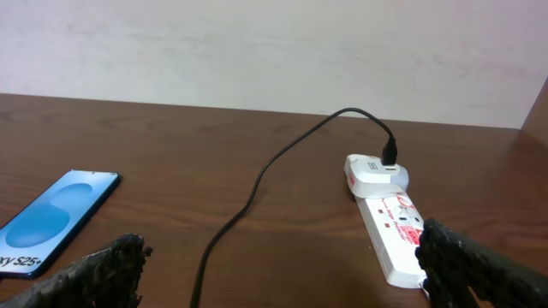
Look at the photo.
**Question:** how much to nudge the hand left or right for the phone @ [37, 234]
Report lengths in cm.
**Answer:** It comes to 24.1 cm left.

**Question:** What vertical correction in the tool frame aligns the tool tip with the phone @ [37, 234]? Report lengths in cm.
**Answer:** It's 12.3 cm down.

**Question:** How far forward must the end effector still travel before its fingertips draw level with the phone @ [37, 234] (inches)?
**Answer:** 5.8 in from the fingertips.

